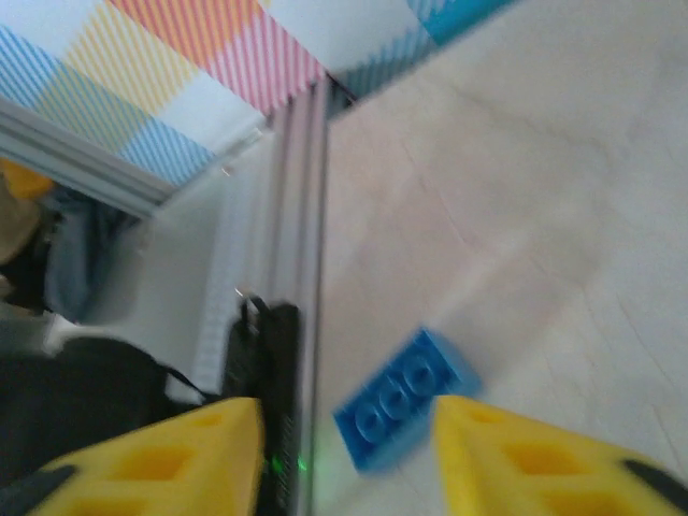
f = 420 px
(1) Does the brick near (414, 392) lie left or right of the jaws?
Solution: right
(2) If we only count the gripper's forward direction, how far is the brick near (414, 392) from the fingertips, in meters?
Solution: 0.069
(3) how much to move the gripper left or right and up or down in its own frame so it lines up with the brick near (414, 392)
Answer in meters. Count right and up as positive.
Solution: 0.030, -0.058
